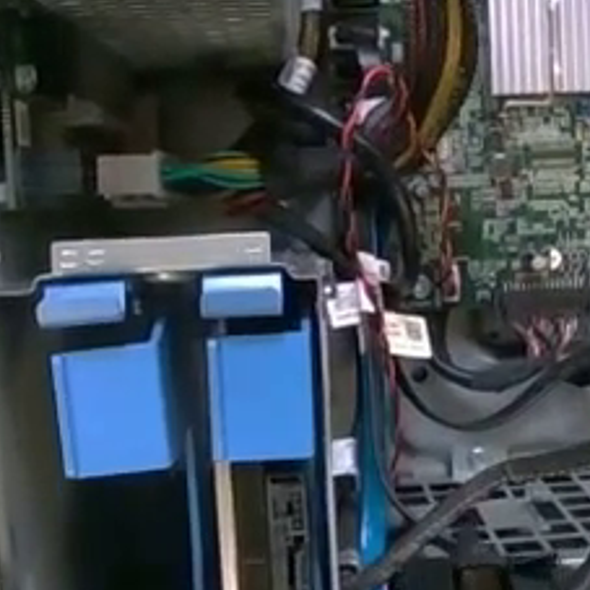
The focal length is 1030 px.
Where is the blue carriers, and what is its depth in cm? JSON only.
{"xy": [152, 391], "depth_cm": 21.0}
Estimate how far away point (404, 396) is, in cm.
36.5
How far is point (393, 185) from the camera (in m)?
0.286
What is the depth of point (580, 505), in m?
0.328
